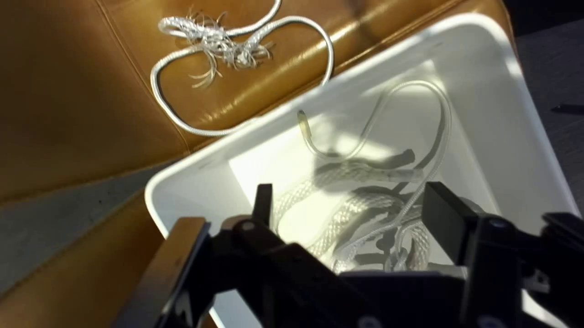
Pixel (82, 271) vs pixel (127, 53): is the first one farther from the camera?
no
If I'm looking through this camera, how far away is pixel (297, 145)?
41.4 cm
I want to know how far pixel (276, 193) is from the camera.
43.3 cm
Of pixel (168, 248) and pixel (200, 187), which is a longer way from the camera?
pixel (200, 187)
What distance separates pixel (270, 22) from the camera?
39.5 cm
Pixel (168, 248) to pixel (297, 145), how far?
31.8 cm
